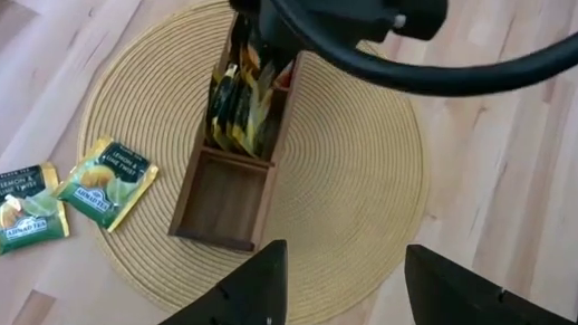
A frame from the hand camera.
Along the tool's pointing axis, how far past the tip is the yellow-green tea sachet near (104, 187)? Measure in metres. It's 0.230 m.
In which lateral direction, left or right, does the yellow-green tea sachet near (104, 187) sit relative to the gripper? Looks like left.
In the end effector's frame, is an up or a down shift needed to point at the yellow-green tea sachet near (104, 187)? The gripper should go down.
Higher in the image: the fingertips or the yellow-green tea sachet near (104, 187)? The yellow-green tea sachet near (104, 187) is higher in the image.
